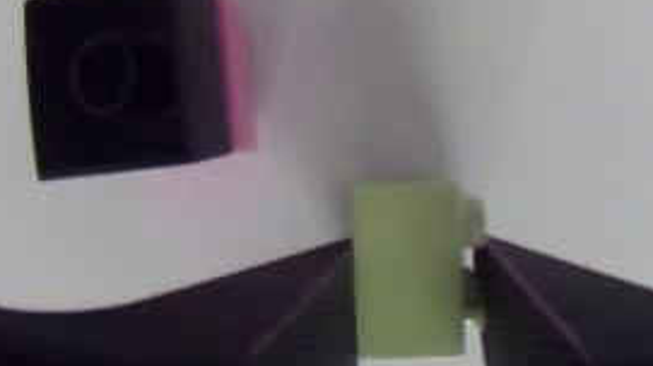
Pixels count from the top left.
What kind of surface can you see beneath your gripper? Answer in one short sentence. It is a plain, whitish surface.
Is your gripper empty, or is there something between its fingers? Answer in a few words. Something is between them
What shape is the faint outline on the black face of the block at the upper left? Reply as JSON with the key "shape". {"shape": "circle"}
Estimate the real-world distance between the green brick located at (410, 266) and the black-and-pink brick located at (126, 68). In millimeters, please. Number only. 59
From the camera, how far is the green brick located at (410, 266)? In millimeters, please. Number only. 96
